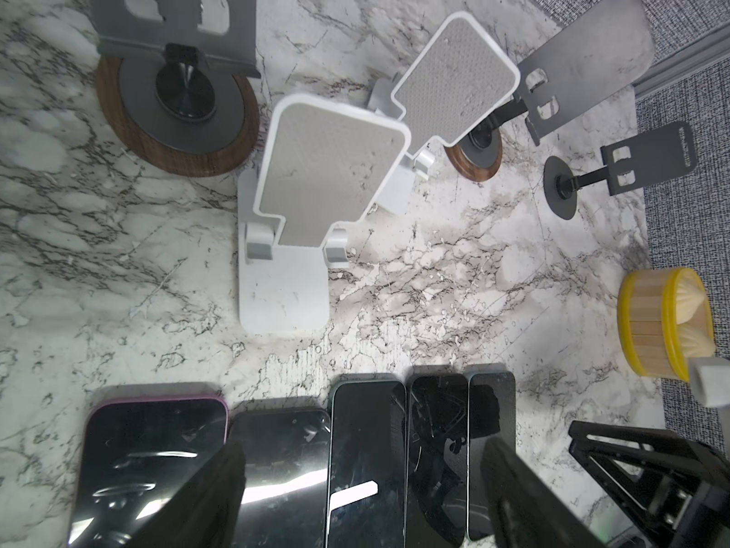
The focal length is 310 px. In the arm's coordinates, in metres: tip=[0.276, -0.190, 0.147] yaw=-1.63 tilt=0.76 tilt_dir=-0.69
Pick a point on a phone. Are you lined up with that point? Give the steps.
Phone: pixel (368, 406)
Going straight down, the gripper lands at: (259, 381)
Gap right in the image ≈ 0.085 m
Gap up in the image ≈ -0.024 m
Image right, in the arm's axes = (cos(yaw), sin(yaw)) = (cos(-1.63), sin(-1.63)) = (-0.059, -0.998)
Image up, in the arm's axes = (-sin(yaw), cos(yaw)) = (0.998, -0.059)
Move = gap right · image right + gap up · image up = 0.085 · (-0.059, -0.998) + (-0.024) · (0.998, -0.059) = (-0.029, -0.083) m
New position = tip + move = (0.276, -0.190) + (-0.029, -0.083) = (0.247, -0.273) m
Length of the move = √((-0.029)² + (-0.083)²) = 0.088 m
Lined up (within 0.02 m)? 0.088 ≥ 0.02, so no
